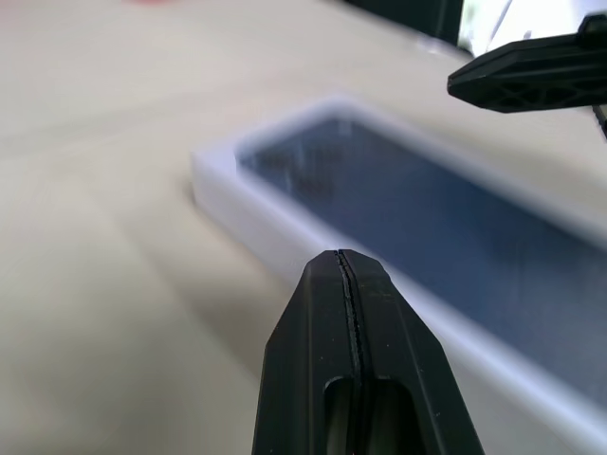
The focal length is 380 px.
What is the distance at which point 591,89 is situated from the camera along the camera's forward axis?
6.27 inches

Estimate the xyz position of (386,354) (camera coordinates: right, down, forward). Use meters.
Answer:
(0.013, 0.020, 0.061)

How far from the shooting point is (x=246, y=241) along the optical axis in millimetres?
165

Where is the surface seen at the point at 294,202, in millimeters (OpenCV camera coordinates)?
(-4, -12, 162)

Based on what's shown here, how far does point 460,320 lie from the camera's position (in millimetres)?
110

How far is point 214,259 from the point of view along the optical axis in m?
0.16

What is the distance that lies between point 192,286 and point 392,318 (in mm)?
101

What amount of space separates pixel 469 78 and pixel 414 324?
5.78 inches

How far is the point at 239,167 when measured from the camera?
0.17 meters

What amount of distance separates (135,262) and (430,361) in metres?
0.13

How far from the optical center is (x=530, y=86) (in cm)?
16.4

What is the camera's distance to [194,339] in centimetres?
13.0

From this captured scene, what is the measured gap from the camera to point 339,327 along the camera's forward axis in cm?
6.4

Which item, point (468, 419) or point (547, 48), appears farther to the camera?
point (547, 48)

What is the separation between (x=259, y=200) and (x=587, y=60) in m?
0.15

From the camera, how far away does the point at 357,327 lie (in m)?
0.07

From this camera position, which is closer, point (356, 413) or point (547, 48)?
point (356, 413)

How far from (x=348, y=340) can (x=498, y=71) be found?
15.5 centimetres

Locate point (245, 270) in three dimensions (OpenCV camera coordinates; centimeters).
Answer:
(-2.5, 1.7, 15.6)

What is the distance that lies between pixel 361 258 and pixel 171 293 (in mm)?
87
